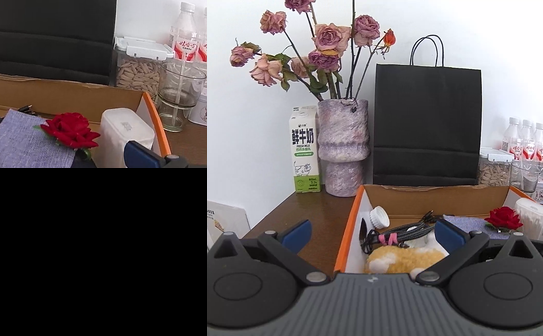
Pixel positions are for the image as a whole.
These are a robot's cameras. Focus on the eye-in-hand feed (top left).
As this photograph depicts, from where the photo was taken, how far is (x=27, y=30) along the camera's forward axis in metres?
0.424

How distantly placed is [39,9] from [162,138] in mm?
325

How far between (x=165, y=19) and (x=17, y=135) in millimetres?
414

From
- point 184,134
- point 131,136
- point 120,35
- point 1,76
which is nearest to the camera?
point 131,136

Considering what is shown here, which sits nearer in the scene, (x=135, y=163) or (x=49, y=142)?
(x=135, y=163)

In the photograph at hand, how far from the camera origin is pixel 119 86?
0.449 m

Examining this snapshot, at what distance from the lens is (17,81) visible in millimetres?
358

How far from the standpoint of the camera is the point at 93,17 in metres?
0.399

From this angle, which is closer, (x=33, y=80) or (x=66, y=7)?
(x=33, y=80)

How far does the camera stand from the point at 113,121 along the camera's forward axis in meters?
0.240

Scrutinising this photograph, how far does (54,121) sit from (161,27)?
0.374m

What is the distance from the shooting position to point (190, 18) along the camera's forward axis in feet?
1.489

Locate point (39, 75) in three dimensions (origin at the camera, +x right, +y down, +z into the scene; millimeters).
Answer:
(-130, -18, 449)

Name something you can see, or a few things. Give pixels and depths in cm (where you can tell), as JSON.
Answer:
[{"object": "purple cloth", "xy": [27, 152], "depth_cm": 22.2}, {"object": "glass", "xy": [181, 92]}, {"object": "white plastic tub", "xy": [124, 139]}, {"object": "seed jar", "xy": [139, 64], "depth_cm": 42.9}]

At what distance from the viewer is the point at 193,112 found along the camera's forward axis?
1.414ft

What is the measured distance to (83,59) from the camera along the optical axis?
0.429m

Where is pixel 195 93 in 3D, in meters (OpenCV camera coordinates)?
(0.160, 0.015, 0.365)

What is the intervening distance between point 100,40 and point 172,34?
0.172 m
